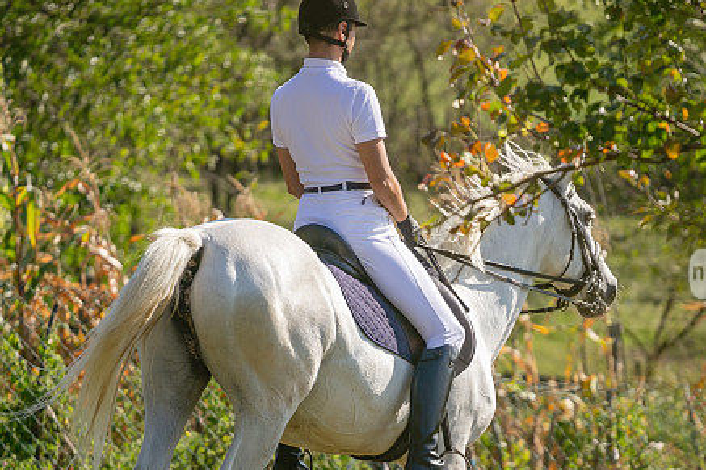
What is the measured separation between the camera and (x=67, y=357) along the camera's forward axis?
57.7 feet

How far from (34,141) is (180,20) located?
3097 millimetres

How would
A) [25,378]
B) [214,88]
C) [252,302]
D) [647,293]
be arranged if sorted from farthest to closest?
[647,293] → [214,88] → [25,378] → [252,302]

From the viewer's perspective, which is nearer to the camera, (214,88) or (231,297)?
(231,297)

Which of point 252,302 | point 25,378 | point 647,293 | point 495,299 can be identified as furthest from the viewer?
point 647,293

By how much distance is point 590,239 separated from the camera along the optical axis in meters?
13.6

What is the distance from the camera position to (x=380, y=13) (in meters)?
47.4

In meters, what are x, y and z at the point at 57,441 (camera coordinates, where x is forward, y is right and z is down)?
(16.35, -1.92, 1.34)

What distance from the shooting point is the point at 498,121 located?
39.1 ft

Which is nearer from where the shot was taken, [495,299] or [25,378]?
[495,299]

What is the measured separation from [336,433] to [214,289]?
49.1 inches

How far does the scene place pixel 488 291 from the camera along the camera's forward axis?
12.8 meters

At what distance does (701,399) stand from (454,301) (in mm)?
8220

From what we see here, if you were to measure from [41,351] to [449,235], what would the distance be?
5.40m

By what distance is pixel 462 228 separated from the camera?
1120 cm

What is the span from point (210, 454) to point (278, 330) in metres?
7.29

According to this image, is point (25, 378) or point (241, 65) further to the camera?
point (241, 65)

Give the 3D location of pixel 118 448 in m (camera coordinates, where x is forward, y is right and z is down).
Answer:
(17.26, -1.61, 1.46)

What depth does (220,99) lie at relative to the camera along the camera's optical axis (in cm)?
3254

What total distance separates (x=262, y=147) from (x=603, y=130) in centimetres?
2611

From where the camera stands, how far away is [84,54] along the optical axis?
2919cm

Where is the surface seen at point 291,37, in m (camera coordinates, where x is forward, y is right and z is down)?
(47.56, -1.16, -3.72)

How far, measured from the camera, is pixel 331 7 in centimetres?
1107
